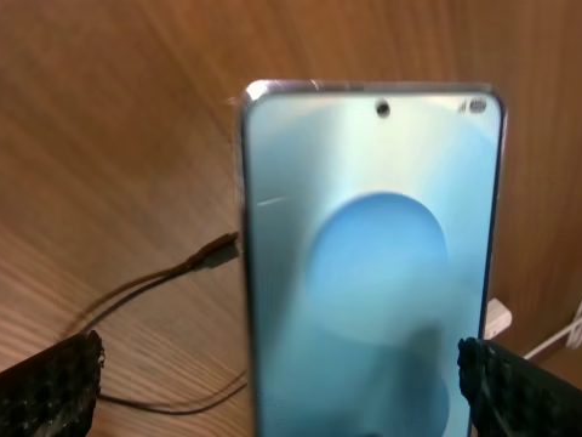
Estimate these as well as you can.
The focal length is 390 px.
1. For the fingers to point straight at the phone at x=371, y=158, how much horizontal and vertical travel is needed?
right by 0.021 m; up by 0.043 m
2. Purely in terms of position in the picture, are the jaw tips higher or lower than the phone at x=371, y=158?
lower
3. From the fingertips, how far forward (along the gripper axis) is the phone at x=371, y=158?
0.022 m
